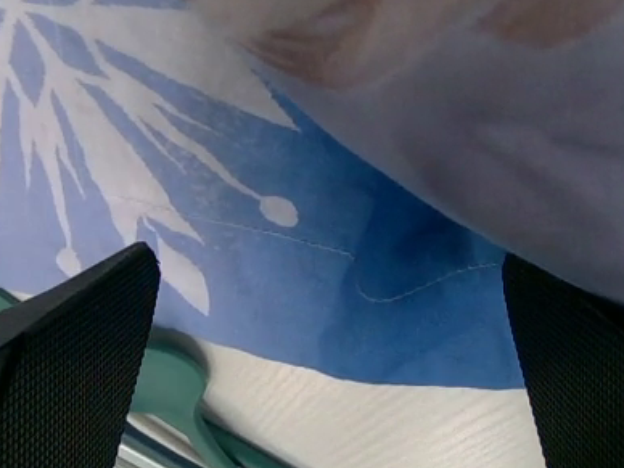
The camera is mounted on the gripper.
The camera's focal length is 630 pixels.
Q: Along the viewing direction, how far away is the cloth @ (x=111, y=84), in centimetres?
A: about 14.8 cm
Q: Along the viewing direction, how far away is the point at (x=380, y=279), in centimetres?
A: about 16.6 cm
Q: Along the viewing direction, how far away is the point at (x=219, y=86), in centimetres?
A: about 14.1 cm
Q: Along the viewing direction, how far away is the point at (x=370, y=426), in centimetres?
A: about 21.2 cm
